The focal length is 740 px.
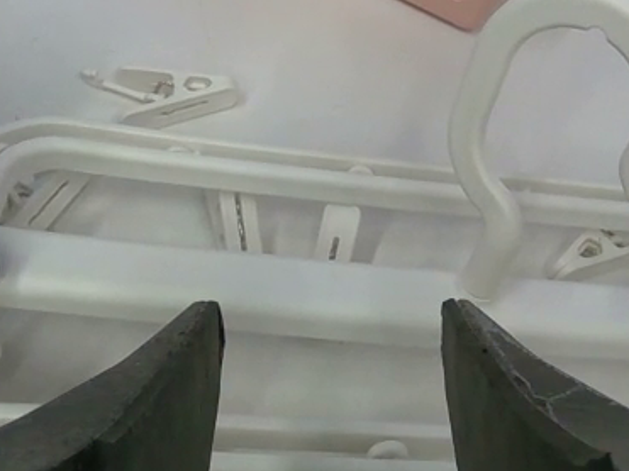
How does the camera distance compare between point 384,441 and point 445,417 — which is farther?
point 445,417

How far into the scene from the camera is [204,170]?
0.275 m

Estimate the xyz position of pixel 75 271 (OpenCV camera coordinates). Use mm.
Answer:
(-76, 12, 237)

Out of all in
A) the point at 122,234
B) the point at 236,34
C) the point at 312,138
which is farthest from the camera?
the point at 236,34

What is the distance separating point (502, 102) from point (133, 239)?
18.7 cm

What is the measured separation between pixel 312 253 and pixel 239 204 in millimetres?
36

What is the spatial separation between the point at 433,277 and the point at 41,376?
14.5cm

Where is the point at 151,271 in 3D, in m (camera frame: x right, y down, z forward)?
(-0.053, 0.012, 0.242)

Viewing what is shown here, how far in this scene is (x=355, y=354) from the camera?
28.5 cm

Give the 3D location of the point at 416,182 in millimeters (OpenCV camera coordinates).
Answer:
(40, -21, 284)

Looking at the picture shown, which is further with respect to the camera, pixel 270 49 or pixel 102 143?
pixel 270 49

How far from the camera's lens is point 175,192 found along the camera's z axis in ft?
1.027

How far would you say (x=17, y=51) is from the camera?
13.50 inches

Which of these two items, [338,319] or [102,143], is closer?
[338,319]

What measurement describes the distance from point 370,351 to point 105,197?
0.416ft

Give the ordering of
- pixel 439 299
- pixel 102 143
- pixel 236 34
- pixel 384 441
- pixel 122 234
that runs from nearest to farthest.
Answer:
1. pixel 384 441
2. pixel 439 299
3. pixel 102 143
4. pixel 122 234
5. pixel 236 34

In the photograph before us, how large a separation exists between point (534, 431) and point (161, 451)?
0.162ft

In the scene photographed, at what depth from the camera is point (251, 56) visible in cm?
35.5

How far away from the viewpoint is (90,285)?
9.28 inches

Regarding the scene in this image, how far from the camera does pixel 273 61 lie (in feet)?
1.163

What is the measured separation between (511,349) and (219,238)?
20.3cm

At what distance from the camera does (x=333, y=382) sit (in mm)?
279

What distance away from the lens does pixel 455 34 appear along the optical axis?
375mm
